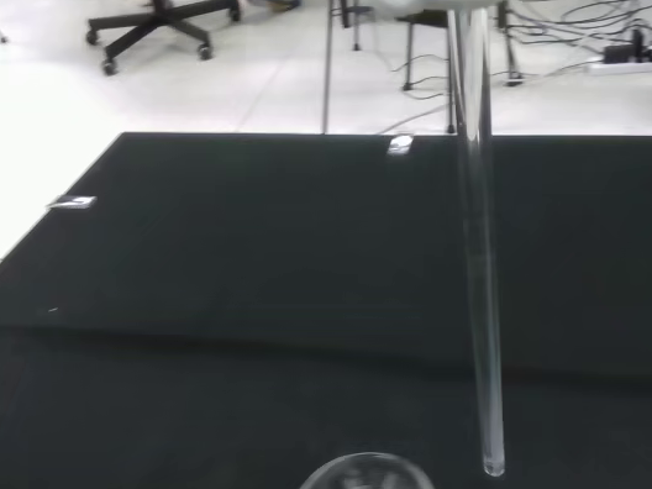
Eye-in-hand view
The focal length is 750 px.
(1) The surface at (247, 27): more than 2000 mm from the lens or not?
Solution: Yes
(2) The surface at (231, 309): more than 300 mm from the lens or not?
Solution: Yes
(3) The surface at (509, 377): more than 880 mm from the lens or not?
Solution: No
(4) The surface at (112, 268): more than 300 mm from the lens or not?
Solution: Yes
(5) The surface at (442, 36): more than 4400 mm from the lens or not?
Solution: No
(6) The surface at (169, 320): more than 850 mm from the lens or not?
Solution: No
